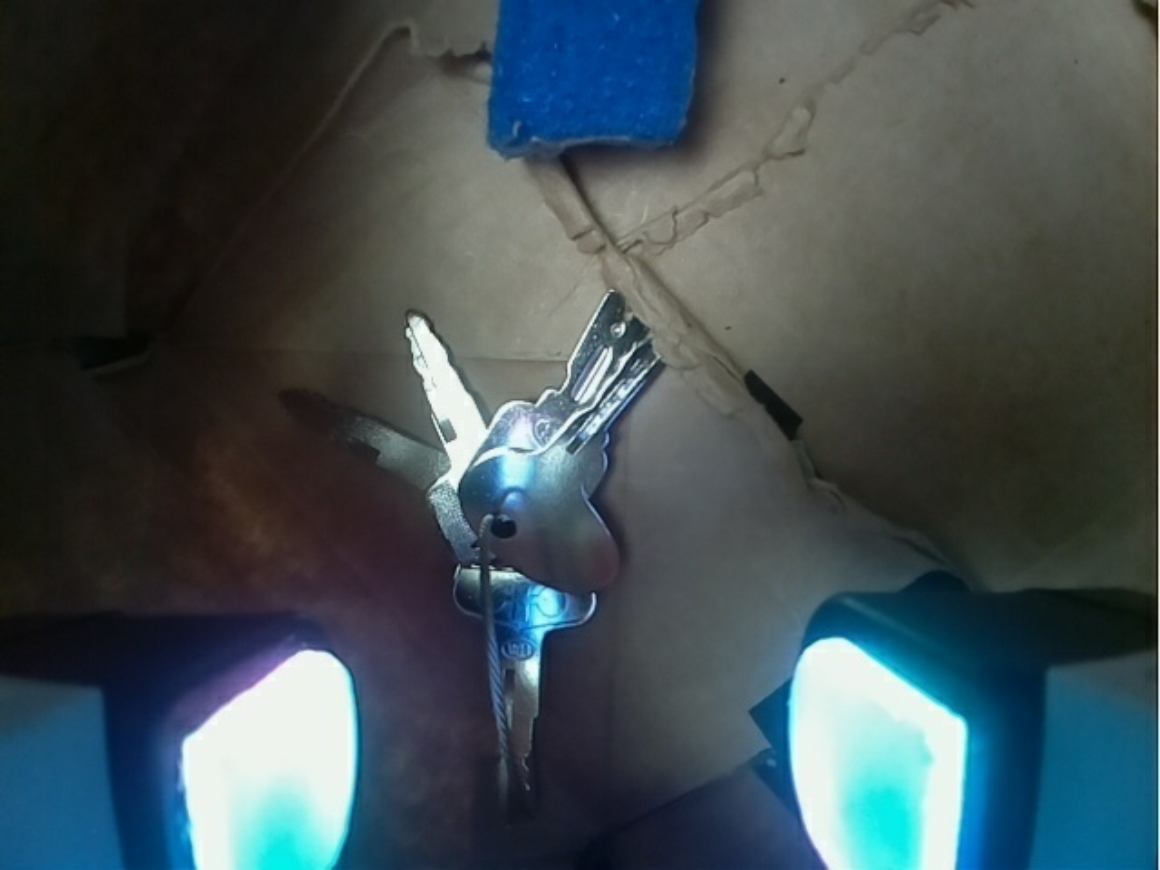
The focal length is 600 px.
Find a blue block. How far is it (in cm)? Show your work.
Pixel: (597, 75)
Opposite edges: (492, 79), (695, 79)
Size in the image = 695 - 492 = 203 px
Actual size ≈ 3.0 cm
Depth = focal length * actual size / size in the image = 600 * 3.0 / 203 = 8.9 cm
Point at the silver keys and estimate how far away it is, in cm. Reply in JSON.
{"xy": [528, 517], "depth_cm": 11.7}
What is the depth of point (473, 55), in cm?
10.4
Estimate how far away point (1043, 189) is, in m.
0.094
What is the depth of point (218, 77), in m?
0.106
